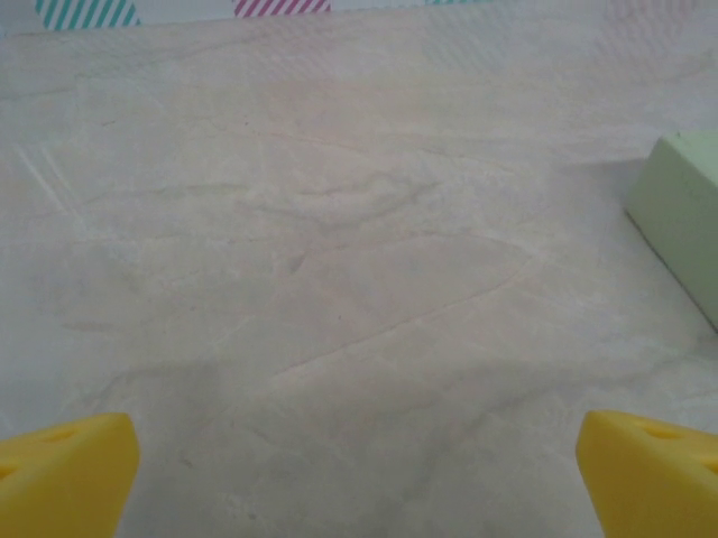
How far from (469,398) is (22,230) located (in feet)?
0.731

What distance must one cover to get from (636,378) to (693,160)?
0.283 ft

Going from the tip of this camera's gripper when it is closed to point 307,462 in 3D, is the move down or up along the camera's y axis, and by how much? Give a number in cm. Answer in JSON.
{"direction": "down", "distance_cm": 2.6}

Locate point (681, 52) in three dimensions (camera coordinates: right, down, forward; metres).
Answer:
(0.229, -0.152, 0.304)

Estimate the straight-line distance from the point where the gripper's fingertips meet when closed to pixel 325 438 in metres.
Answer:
0.057

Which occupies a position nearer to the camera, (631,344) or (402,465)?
(402,465)

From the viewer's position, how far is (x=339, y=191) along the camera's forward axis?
0.738 ft

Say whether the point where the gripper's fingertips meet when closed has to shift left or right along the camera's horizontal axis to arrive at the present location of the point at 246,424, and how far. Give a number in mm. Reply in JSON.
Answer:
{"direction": "left", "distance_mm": 37}

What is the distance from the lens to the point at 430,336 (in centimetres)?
16.8

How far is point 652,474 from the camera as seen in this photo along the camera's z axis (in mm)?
72

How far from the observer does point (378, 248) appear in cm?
19.8

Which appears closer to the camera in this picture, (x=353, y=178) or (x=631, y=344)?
(x=631, y=344)

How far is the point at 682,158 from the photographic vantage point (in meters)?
0.169

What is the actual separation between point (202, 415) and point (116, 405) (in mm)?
32

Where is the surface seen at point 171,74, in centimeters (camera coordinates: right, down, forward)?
(-13.1, -14.2, 31.6)

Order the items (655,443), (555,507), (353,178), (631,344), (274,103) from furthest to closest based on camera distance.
(274,103) → (353,178) → (631,344) → (555,507) → (655,443)

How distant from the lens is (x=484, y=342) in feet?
0.543

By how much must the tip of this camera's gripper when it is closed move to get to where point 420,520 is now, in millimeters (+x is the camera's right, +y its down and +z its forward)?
(19, 38, 36)

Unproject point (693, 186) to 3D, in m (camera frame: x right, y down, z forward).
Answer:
(0.130, -0.032, 0.166)

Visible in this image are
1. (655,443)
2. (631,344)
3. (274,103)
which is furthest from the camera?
(274,103)

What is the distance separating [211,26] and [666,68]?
0.345m

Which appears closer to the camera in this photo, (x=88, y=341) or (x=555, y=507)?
(x=555, y=507)

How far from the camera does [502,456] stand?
13.9 centimetres

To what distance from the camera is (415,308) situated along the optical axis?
176 mm

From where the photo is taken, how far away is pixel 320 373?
160mm

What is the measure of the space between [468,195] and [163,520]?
0.182 m

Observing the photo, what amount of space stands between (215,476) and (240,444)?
0.47 inches
